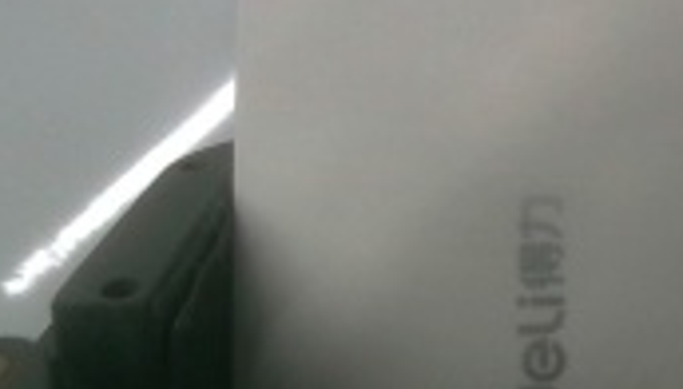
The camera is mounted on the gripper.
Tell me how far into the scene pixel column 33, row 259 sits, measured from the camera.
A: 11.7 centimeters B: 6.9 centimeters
A: 11.7 centimeters

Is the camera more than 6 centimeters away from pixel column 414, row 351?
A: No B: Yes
B: Yes

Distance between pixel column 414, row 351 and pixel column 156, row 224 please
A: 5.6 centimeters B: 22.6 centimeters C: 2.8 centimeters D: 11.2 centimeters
C: 2.8 centimeters

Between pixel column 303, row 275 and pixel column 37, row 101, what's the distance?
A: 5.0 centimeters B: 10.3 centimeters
A: 5.0 centimeters

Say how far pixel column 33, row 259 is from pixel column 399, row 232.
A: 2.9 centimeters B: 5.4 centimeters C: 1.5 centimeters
B: 5.4 centimeters

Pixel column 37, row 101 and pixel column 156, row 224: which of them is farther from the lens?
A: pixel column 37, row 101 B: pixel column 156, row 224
A: pixel column 37, row 101

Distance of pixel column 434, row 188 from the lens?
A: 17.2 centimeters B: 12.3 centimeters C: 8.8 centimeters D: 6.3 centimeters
C: 8.8 centimeters

